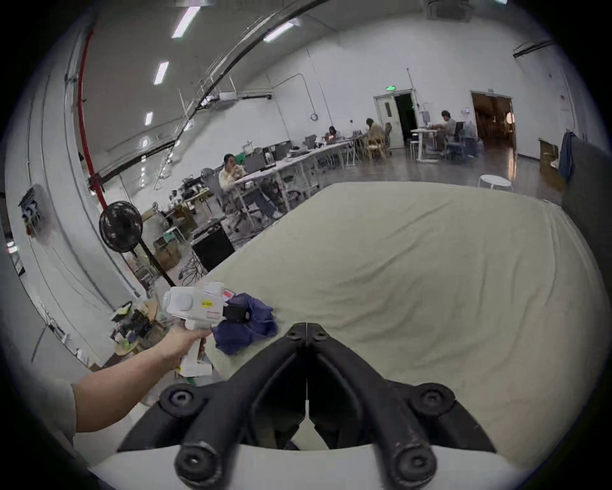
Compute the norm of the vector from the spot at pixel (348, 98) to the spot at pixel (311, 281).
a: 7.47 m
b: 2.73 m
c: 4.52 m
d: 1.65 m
a

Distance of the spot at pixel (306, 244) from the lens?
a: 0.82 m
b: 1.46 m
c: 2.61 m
a

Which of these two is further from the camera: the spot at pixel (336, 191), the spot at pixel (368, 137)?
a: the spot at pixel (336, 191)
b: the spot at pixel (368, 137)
b

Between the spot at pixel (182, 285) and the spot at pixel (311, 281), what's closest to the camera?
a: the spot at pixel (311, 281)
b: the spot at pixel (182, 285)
a

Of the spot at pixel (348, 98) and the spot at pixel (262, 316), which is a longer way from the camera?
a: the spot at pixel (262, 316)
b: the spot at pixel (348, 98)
b

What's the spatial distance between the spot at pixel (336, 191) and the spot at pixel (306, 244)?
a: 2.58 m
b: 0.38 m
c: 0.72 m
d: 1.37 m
c

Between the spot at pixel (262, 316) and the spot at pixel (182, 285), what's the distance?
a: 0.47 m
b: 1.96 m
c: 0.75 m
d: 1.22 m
b

